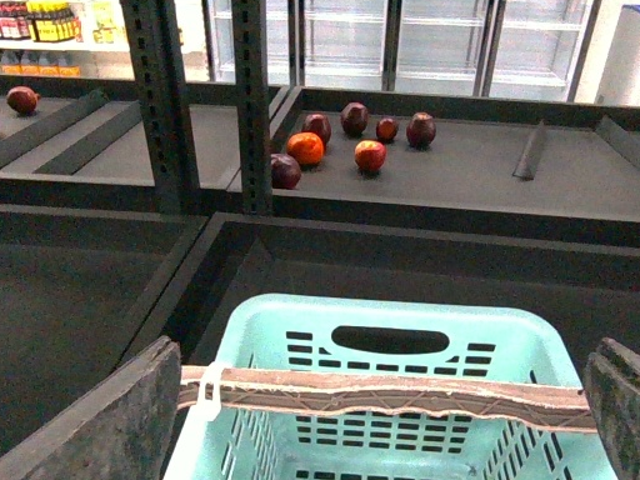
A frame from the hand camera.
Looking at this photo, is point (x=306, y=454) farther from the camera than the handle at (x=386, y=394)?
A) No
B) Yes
B

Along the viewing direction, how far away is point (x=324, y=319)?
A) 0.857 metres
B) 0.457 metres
B

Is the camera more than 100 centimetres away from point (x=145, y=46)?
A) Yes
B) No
B

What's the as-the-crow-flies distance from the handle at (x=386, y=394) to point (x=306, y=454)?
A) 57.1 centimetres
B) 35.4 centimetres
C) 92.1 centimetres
B

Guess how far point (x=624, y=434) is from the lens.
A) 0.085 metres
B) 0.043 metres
A

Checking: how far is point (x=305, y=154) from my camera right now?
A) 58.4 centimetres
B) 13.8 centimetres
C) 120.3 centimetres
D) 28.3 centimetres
C

